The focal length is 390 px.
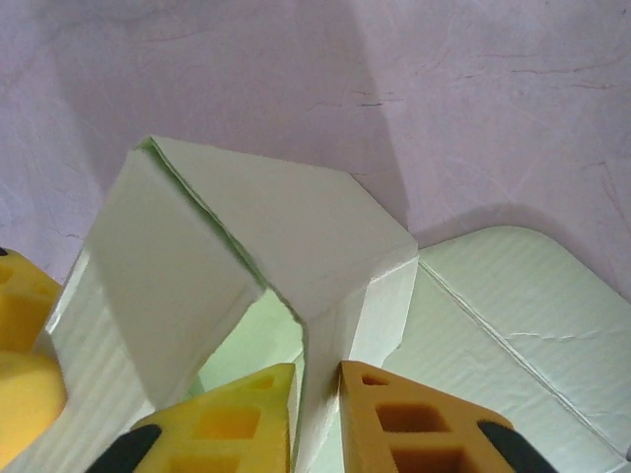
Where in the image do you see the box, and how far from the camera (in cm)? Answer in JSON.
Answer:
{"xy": [287, 217], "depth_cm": 8.4}

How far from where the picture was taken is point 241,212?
7.2 centimetres

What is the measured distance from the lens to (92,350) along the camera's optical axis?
83 millimetres

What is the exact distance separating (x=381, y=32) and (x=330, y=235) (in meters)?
0.097

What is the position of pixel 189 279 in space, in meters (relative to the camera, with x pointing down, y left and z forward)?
(0.007, 0.021, 0.068)

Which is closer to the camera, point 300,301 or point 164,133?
point 300,301

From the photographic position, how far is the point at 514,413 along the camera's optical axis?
144 mm

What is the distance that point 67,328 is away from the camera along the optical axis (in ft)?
0.281

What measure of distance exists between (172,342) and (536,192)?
12.5cm

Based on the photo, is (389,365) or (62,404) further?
(389,365)

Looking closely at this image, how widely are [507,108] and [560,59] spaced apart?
2.1 centimetres

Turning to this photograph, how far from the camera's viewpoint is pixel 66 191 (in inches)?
9.08

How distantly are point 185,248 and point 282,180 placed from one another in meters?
0.039

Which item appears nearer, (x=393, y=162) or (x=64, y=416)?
(x=64, y=416)

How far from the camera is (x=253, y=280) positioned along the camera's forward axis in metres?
0.063

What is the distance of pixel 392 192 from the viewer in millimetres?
152

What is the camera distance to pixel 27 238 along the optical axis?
252 mm

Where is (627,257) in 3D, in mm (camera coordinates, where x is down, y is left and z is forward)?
(6, -102, 124)
